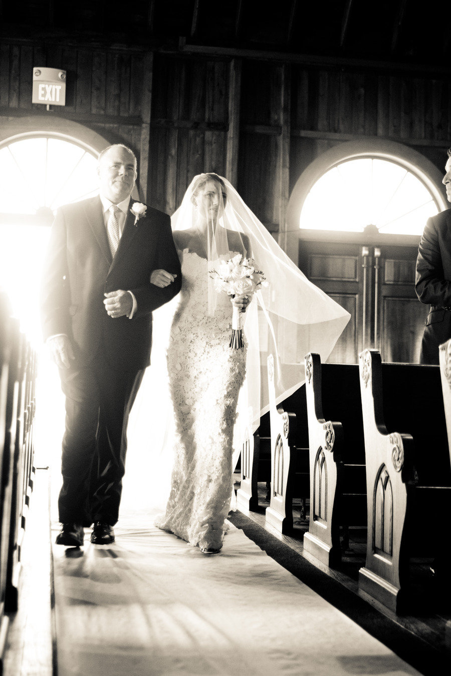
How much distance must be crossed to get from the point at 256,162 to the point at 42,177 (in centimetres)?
255

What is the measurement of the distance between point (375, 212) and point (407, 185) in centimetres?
54

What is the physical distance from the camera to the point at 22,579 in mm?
2279

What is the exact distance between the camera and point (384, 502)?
8.23 feet

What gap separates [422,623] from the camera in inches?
84.0

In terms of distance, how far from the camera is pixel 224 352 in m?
3.26

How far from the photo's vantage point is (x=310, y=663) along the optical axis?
1.73 m

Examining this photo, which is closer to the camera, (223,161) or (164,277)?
(164,277)

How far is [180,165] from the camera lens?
288 inches

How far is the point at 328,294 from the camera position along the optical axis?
7.66 metres

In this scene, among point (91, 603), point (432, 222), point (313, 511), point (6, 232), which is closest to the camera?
point (91, 603)

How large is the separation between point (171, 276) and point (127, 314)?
1.09ft

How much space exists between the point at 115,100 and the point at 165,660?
678cm

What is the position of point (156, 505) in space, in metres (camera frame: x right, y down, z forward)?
(-0.46, 1.11, 4.10)

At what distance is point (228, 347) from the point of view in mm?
3246

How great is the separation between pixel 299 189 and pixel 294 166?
0.31 m

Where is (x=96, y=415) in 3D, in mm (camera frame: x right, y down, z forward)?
(-608, 366, 2926)

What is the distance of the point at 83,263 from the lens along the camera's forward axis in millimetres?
2977

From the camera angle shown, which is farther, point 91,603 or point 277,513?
point 277,513

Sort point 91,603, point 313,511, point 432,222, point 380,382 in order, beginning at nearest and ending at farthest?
1. point 91,603
2. point 380,382
3. point 313,511
4. point 432,222

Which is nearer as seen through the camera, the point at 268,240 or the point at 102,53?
the point at 268,240

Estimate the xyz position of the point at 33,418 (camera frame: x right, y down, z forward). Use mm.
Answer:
(-1438, 607, 4641)

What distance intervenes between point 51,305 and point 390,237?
5.67 m
